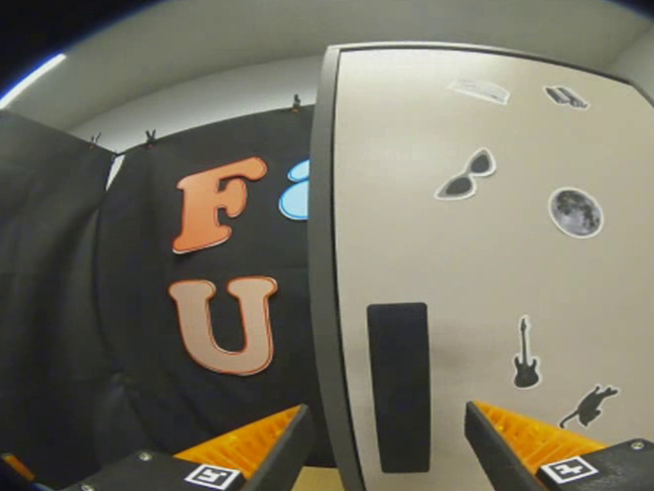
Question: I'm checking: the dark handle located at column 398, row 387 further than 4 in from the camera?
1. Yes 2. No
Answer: 1

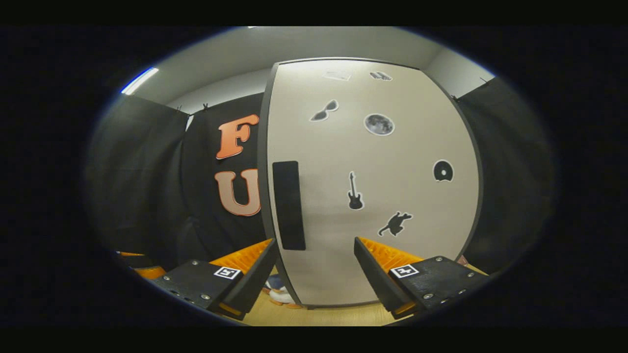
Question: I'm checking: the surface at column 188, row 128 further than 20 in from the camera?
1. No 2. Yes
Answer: 2

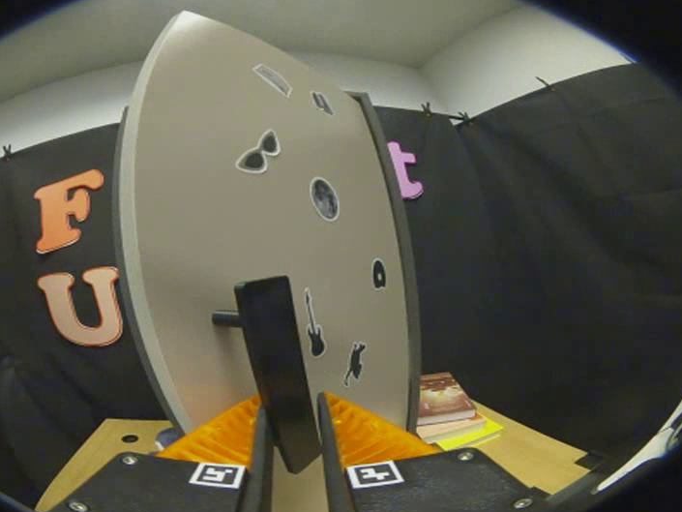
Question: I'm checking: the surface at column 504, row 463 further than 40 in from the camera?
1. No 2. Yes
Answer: 1

